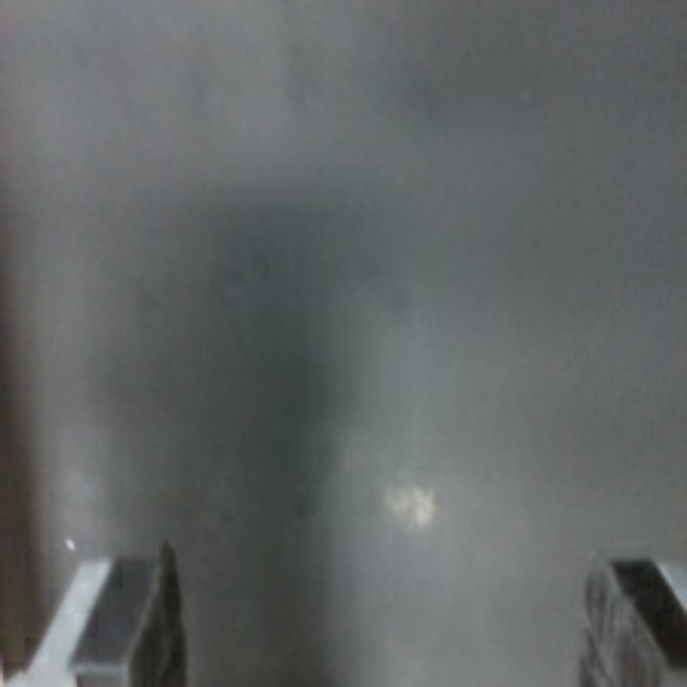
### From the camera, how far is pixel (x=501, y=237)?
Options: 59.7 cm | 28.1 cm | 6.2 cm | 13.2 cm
13.2 cm

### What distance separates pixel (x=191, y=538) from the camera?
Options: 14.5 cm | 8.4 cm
14.5 cm

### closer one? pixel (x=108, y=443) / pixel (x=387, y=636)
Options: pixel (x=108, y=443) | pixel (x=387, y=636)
pixel (x=108, y=443)

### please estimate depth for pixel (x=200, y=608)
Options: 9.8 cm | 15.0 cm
15.0 cm

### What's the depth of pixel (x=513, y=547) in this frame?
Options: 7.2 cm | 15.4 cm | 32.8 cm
15.4 cm

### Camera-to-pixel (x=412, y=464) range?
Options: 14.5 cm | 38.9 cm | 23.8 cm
14.5 cm

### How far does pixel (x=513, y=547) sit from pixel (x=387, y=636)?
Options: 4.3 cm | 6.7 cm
4.3 cm

